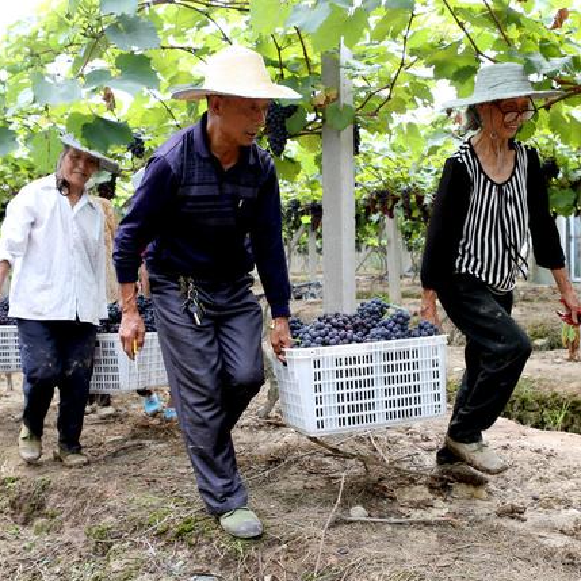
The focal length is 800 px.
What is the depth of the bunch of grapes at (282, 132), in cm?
447.1
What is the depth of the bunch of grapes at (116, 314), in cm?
510.7
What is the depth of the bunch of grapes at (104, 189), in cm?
694.1
